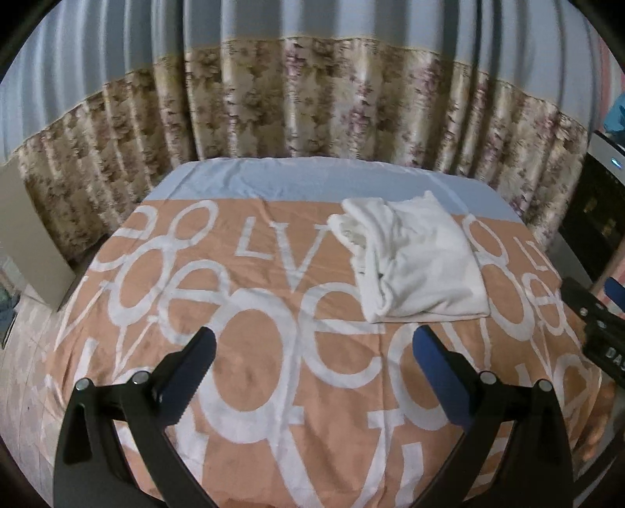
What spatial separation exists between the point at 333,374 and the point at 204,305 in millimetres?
188

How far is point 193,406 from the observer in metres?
0.196

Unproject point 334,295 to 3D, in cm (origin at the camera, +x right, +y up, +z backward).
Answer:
(2.9, -5.2, -31.6)

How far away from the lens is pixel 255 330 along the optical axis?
0.899 feet

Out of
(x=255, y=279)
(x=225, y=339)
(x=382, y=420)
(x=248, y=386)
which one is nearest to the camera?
(x=382, y=420)

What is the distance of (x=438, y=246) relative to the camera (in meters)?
0.328

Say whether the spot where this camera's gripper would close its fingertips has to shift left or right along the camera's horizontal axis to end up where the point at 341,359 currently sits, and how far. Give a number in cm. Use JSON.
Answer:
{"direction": "right", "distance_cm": 3.2}

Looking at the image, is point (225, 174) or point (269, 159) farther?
point (269, 159)

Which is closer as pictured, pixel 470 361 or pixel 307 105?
pixel 470 361

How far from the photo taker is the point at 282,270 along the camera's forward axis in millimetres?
346

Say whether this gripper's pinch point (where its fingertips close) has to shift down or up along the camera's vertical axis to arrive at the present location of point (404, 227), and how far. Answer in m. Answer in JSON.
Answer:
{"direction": "up", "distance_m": 0.079}

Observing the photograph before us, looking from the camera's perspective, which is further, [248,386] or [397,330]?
[397,330]

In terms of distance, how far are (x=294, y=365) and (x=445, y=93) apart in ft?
3.049

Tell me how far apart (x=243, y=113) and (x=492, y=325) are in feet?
2.881

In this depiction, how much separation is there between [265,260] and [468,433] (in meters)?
0.341

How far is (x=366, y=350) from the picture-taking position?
0.842ft

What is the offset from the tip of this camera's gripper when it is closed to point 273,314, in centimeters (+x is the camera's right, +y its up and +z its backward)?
(-4.9, -3.8, -16.2)

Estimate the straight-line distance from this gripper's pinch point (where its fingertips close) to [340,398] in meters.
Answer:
0.143

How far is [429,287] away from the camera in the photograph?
0.291m

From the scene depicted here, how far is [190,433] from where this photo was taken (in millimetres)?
171

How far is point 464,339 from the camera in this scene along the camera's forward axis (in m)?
0.260

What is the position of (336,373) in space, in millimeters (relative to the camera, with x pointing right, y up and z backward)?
(25, -126, -236)

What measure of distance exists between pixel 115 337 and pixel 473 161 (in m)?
1.148

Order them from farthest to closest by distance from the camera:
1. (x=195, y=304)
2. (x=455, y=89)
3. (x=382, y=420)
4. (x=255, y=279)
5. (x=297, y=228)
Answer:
(x=455, y=89), (x=297, y=228), (x=255, y=279), (x=195, y=304), (x=382, y=420)

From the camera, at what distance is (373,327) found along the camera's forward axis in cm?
27.9

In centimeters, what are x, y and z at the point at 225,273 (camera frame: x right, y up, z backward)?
(-13.0, -2.5, -33.9)

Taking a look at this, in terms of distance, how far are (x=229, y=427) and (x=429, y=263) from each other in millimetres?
322
